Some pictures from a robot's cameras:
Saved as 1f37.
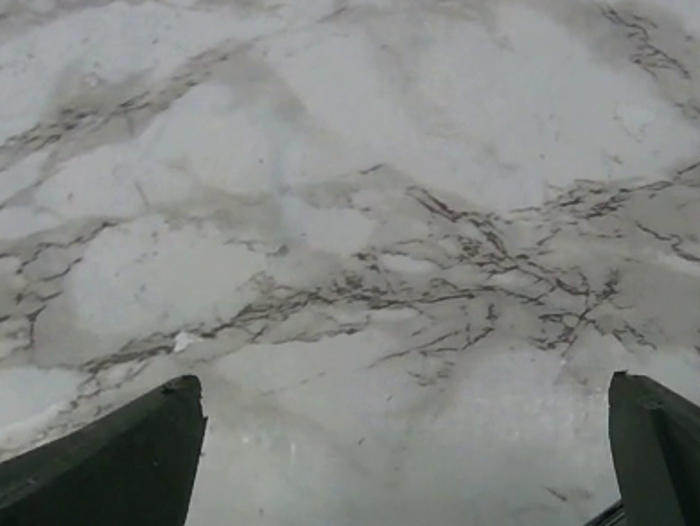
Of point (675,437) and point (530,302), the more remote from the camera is point (530,302).
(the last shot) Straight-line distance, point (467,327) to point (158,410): 12.7 cm.
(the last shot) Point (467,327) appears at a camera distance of 23.2 cm.
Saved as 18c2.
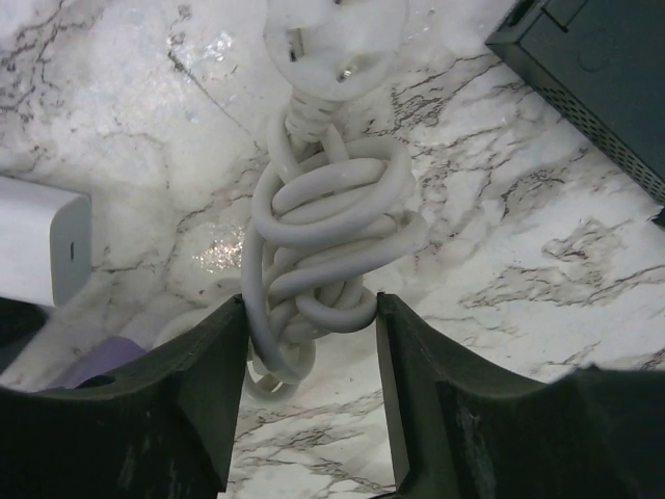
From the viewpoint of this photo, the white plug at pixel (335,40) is 9.5 cm away.
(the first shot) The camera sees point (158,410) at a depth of 12.9 cm.
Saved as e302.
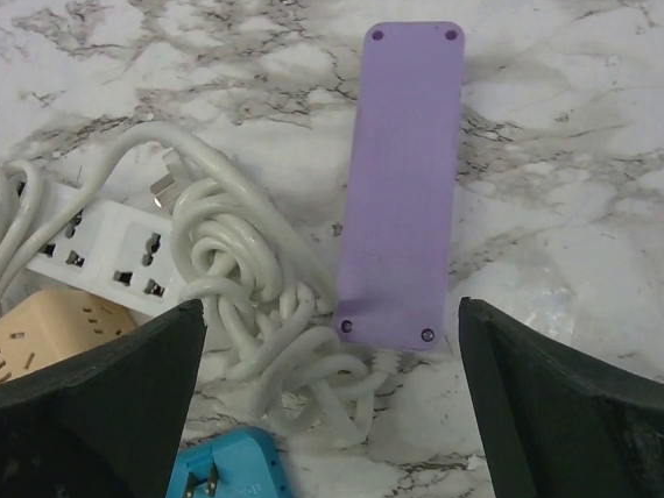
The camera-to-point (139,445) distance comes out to 11.0 cm.
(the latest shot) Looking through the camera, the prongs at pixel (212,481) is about 21.8 cm away.
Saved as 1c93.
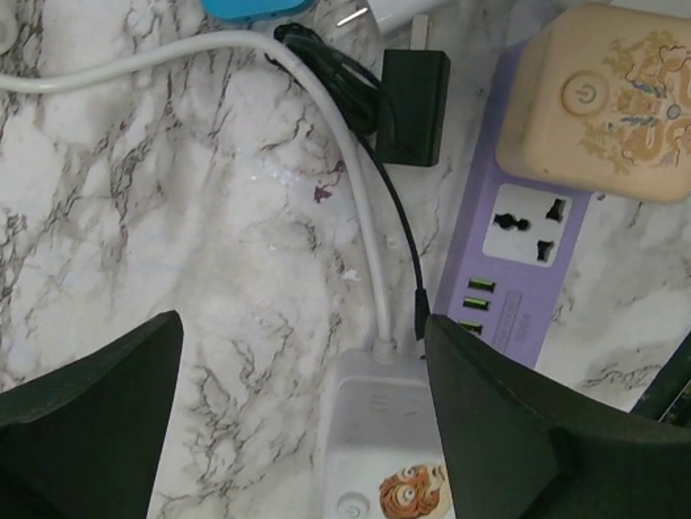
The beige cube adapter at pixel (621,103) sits 16.3 cm from the camera.
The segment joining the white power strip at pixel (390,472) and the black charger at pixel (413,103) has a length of 15.2 cm.
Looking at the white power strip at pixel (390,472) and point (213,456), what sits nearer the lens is the white power strip at pixel (390,472).
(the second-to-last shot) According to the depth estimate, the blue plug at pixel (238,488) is 21.7 cm from the camera.
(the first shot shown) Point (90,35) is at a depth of 28.8 cm.
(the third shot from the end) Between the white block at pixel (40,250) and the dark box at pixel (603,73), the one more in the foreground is the dark box.
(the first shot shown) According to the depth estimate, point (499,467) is 21.6 cm from the camera.
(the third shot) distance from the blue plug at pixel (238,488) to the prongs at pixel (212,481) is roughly 1.3 cm
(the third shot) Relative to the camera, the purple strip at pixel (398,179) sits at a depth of 21.1 cm.
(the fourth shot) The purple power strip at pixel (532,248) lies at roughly 24.1 cm from the camera.
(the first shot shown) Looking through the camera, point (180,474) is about 13.7 cm away.
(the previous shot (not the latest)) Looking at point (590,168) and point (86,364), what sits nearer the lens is point (86,364).
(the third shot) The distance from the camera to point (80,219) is 24.9 cm.
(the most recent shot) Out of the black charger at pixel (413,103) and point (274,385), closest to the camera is the black charger at pixel (413,103).
